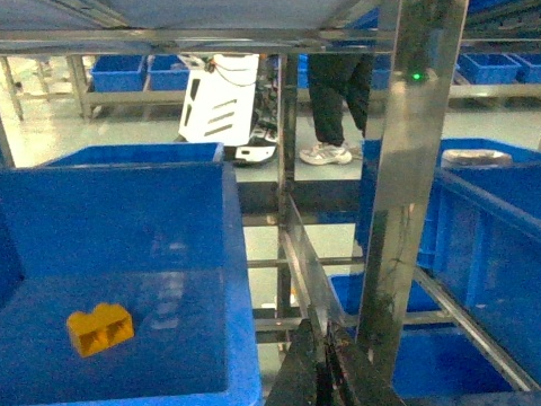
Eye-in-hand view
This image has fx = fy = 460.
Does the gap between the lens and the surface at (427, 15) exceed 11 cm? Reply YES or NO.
YES
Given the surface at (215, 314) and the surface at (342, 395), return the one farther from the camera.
the surface at (215, 314)
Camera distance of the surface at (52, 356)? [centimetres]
52.6 cm
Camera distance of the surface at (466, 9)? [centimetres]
25.5 cm
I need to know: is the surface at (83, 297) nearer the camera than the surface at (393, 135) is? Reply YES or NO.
NO
